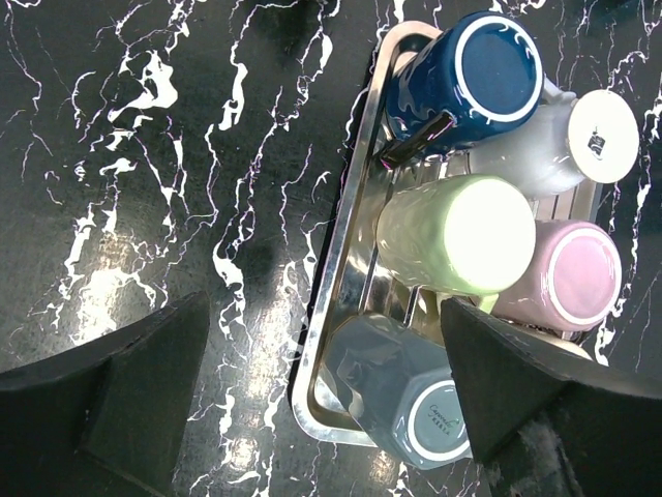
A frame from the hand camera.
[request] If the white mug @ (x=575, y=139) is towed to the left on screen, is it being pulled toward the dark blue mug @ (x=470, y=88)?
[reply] yes
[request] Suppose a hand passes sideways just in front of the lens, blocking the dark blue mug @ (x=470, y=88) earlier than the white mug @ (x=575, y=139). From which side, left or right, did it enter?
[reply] left
